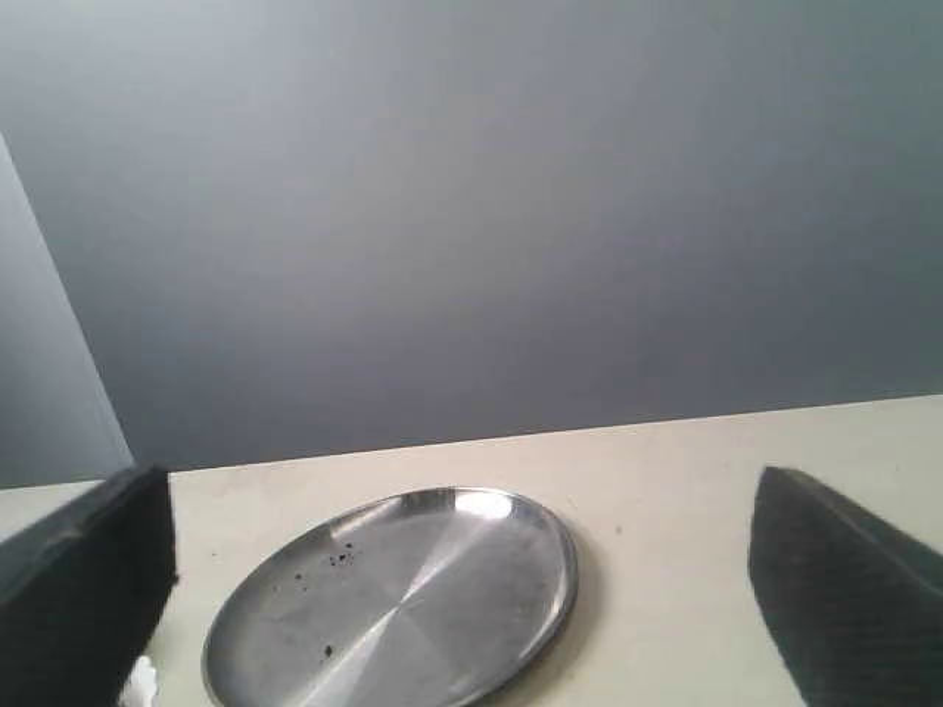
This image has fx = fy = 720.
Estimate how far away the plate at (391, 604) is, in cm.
50.2
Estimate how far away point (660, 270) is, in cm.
81.6
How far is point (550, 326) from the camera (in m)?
0.885
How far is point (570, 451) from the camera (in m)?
0.668
